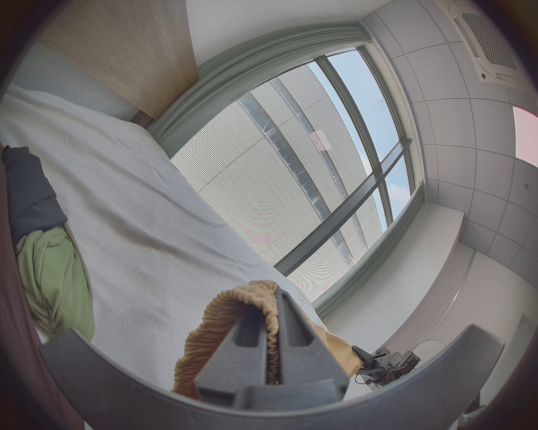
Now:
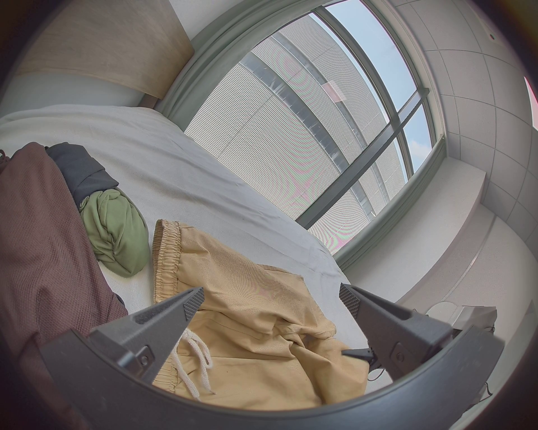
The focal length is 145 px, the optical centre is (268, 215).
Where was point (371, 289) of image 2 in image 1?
[350, 336]
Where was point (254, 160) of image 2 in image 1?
[237, 200]
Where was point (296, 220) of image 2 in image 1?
[275, 266]
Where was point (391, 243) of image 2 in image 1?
[370, 288]
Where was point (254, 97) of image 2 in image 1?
[245, 137]
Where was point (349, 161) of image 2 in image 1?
[330, 209]
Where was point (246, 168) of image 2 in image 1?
[228, 208]
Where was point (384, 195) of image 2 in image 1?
[363, 241]
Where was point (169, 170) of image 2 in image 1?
[138, 204]
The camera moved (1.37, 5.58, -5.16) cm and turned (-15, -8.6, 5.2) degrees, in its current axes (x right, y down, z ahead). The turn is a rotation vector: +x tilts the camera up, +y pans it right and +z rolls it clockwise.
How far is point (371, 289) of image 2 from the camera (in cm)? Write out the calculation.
Match in image 1: (350, 336)
Lens distortion: too large to triangulate
Estimated depth ≈ 150.9 cm
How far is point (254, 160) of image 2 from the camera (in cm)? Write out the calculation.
Match in image 1: (237, 200)
Lens distortion: small
Without the rotation = (237, 200) rotated by (15, 8.6, -5.2) degrees = (255, 162)
Parallax in y = 162 − 160 = 2 px, too small to triangulate
Estimated depth ≈ 114.7 cm
